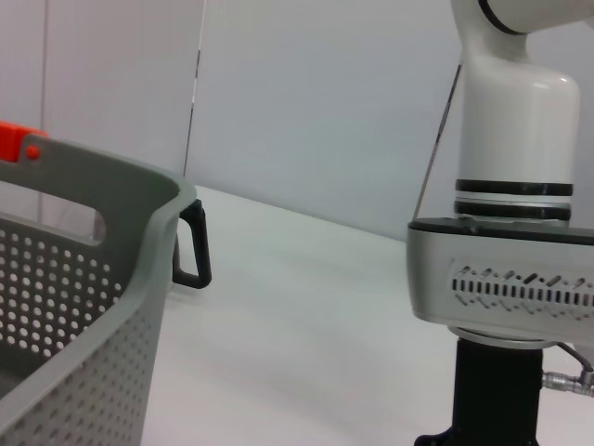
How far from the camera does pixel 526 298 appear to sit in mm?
276

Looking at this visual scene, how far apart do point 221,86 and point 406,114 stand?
28.5 cm

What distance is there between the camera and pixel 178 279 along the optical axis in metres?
0.579

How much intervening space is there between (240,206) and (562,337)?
0.645m

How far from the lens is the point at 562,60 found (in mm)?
779

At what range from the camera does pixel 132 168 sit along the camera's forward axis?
1.147 feet

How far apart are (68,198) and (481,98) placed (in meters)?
0.261

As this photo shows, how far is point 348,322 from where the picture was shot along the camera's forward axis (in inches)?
24.14

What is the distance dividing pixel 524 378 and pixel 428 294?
0.067 m

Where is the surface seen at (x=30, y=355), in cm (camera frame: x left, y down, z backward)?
(18.8, 9.3, -41.2)

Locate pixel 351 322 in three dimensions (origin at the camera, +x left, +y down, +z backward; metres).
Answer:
(-0.065, 0.105, -0.615)

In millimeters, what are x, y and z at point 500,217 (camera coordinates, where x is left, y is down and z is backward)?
(-111, -4, -300)

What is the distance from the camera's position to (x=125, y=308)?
0.262 m

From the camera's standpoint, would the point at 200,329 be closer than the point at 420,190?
Yes

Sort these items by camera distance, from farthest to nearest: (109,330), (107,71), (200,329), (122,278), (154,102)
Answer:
(154,102) → (107,71) → (200,329) → (122,278) → (109,330)

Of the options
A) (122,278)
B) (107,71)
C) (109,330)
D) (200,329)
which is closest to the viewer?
(109,330)

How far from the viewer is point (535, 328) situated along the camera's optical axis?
277mm

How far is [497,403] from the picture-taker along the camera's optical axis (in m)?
0.301

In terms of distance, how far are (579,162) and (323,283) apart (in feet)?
1.401

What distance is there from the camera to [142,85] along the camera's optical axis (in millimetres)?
720

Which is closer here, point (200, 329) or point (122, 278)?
point (122, 278)

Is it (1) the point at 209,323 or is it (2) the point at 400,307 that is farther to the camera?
(2) the point at 400,307

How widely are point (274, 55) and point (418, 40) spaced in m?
0.208
